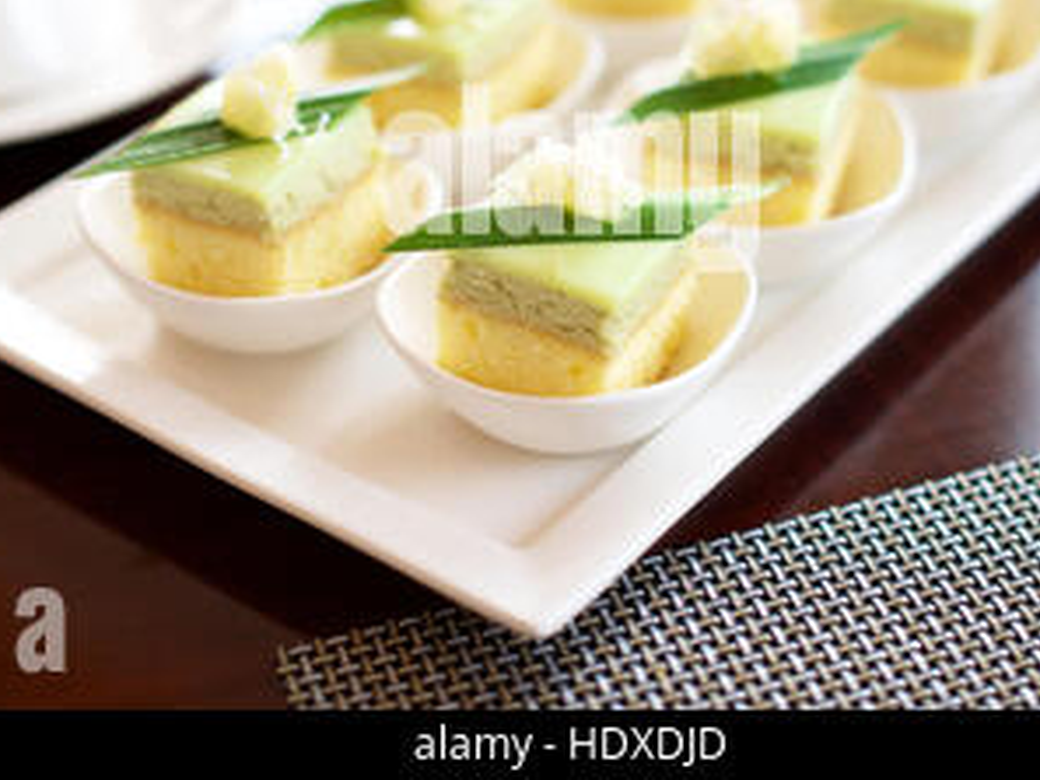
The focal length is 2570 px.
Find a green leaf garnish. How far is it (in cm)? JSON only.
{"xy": [576, 225], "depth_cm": 50.1}
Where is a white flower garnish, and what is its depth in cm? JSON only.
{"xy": [569, 183], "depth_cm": 50.2}
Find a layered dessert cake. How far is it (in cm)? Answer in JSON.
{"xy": [264, 190], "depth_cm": 51.3}
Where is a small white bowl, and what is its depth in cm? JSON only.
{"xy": [572, 410], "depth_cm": 49.4}
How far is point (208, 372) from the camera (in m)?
0.534
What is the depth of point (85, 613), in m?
0.485
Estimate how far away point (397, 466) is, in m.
0.509
